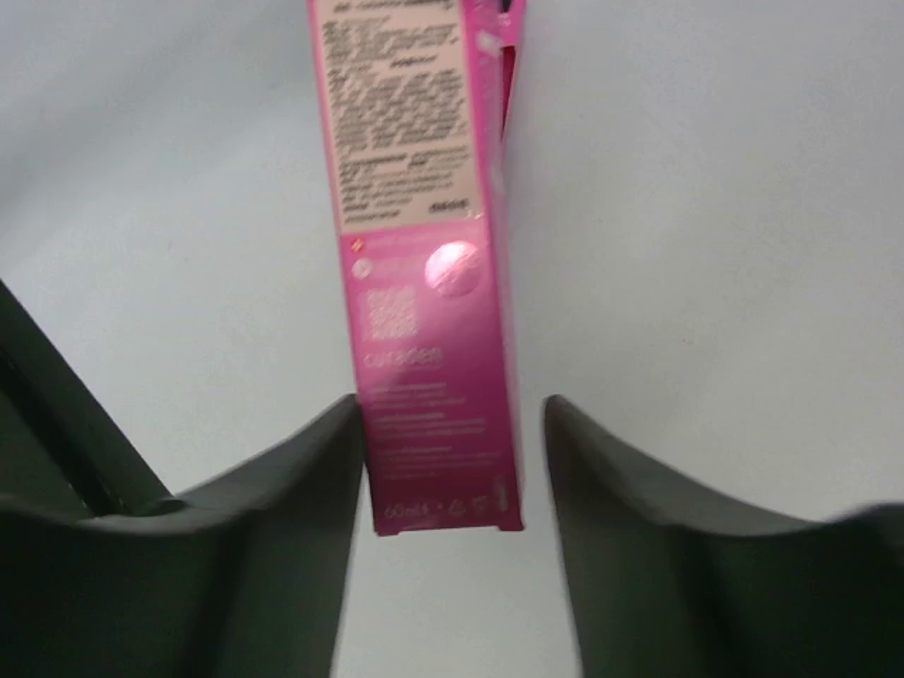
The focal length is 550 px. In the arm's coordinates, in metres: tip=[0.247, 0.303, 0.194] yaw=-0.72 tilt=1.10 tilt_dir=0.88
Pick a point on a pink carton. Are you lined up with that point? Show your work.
Pink carton: at (410, 69)
Going straight down, the gripper lands at: (453, 405)
Error right in the picture: about -0.007 m
Error up in the picture: about 0.073 m
Picture right, in the arm's axes = (cos(yaw), sin(yaw)) = (cos(-0.72), sin(-0.72)) = (0.752, -0.659)
Picture up, in the arm's axes = (-sin(yaw), cos(yaw)) = (0.659, 0.752)
Move = error right * picture right + error up * picture up = -0.007 * (0.752, -0.659) + 0.073 * (0.659, 0.752) = (0.043, 0.060) m
Target = tip + move = (0.247, 0.303) + (0.043, 0.060) = (0.290, 0.363) m
Length of the move = sqrt(0.043^2 + 0.060^2) = 0.074 m
Lined up (within 0.02 m)? 0.074 >= 0.02, so no
